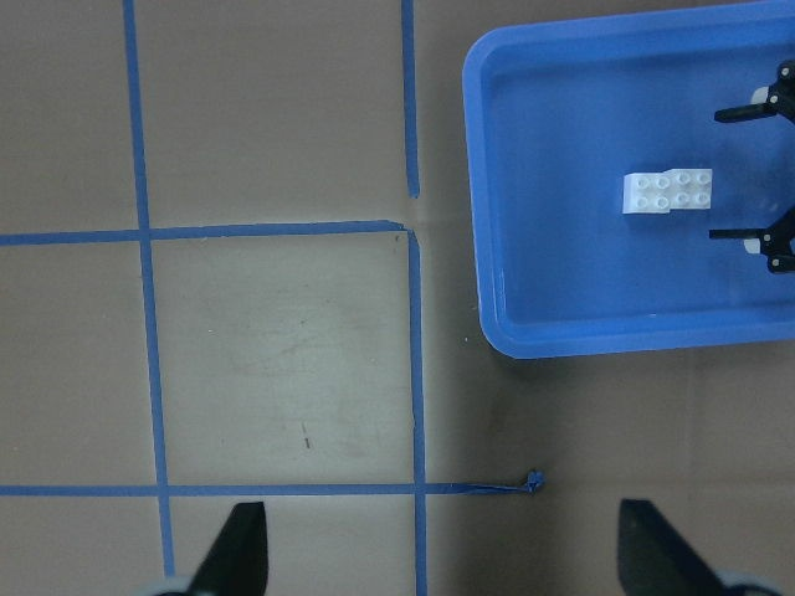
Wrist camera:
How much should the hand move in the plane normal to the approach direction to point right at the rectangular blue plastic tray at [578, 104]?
13.3 centimetres to the right; 18.4 centimetres up
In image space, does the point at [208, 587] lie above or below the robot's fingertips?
below
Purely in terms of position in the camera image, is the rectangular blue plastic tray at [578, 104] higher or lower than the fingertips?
higher
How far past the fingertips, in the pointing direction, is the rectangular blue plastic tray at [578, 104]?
approx. 34.6 centimetres
